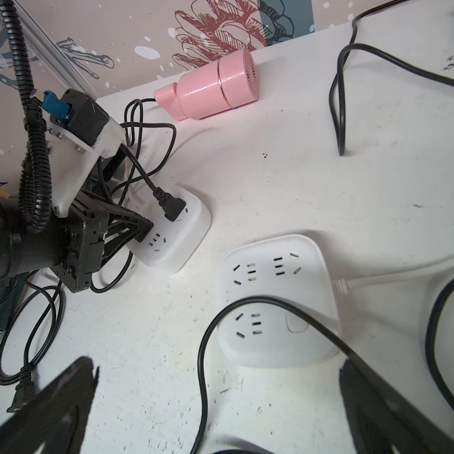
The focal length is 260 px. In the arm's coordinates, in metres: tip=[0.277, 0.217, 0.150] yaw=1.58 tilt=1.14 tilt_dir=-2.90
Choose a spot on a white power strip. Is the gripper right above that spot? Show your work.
White power strip: pixel (276, 267)
Spot straight below the gripper: (298, 398)
Offset right in the picture ≈ 0.004 m
Offset up in the picture ≈ 0.088 m
Picture right, in the arm's axes = (cos(yaw), sin(yaw)) = (cos(1.58), sin(1.58)) = (-0.009, 1.000)
Picture up, in the arm's axes = (-sin(yaw), cos(yaw)) = (-1.000, -0.009)
Move = offset right × picture right + offset up × picture up = 0.004 × (-0.009, 1.000) + 0.088 × (-1.000, -0.009) = (-0.088, 0.003) m
Goal = tip + move = (0.277, 0.217) + (-0.088, 0.003) = (0.189, 0.220) m
Distance to move = √((-0.088)² + 0.003²) = 0.088 m
Lined up (within 0.02 m)? 0.088 ≥ 0.02, so no
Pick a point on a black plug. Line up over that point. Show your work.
Black plug: pixel (172, 204)
Spot straight below the gripper: (298, 398)
Offset right in the picture ≈ -0.105 m
Offset up in the picture ≈ 0.181 m
Picture right, in the arm's axes = (cos(yaw), sin(yaw)) = (cos(1.58), sin(1.58)) = (-0.009, 1.000)
Picture up, in the arm's axes = (-sin(yaw), cos(yaw)) = (-1.000, -0.009)
Move = offset right × picture right + offset up × picture up = -0.105 × (-0.009, 1.000) + 0.181 × (-1.000, -0.009) = (-0.180, -0.107) m
Goal = tip + move = (0.277, 0.217) + (-0.180, -0.107) = (0.097, 0.110) m
Distance to move = √((-0.180)² + (-0.107)²) = 0.209 m
Lined up before the move (within 0.02 m)? 0.209 ≥ 0.02, so no
